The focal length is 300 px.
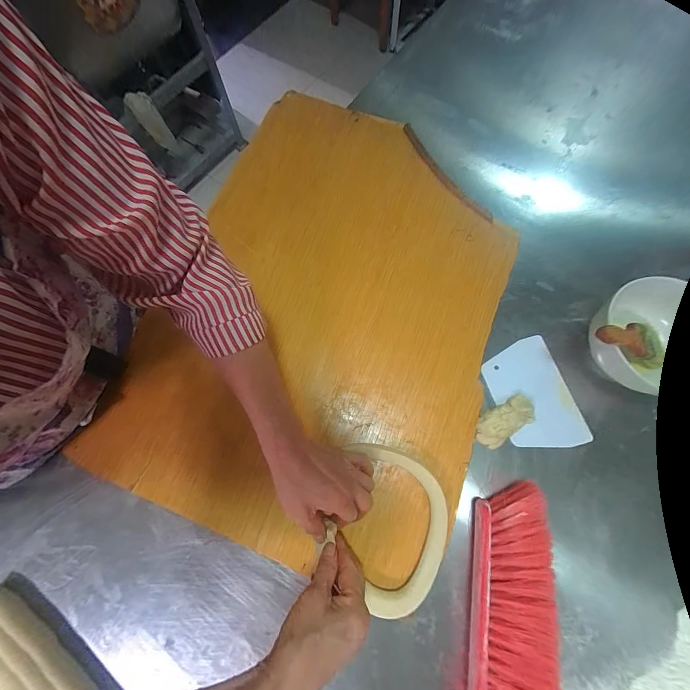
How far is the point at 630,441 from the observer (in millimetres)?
400

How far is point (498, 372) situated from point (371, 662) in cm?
38.0

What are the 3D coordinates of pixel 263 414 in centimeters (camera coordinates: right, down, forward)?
(-8.4, 7.2, 30.8)

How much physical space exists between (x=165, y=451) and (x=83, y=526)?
0.425 feet

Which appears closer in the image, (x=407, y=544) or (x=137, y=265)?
(x=137, y=265)

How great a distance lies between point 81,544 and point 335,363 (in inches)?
15.45

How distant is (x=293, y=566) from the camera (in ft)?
1.18

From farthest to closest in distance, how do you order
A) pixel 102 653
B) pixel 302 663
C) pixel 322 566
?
pixel 102 653, pixel 322 566, pixel 302 663

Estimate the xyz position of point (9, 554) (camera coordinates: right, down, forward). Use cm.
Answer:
(-41.7, 26.1, 37.1)

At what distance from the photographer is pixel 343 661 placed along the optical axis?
9.88 inches

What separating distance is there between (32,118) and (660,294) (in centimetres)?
62.8

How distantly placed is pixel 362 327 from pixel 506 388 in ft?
0.72

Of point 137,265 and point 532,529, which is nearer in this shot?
point 137,265

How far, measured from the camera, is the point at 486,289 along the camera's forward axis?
467mm

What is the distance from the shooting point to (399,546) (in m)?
0.37

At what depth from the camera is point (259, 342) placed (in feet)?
1.01

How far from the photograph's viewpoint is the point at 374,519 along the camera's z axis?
375mm

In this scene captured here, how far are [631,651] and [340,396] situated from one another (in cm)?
43.4

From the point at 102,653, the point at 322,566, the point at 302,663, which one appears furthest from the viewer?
the point at 102,653

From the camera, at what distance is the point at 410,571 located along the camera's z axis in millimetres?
353

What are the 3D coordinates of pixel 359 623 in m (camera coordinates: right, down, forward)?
(0.013, 0.248, 0.266)

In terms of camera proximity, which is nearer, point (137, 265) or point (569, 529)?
point (137, 265)

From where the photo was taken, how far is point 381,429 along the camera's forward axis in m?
0.41
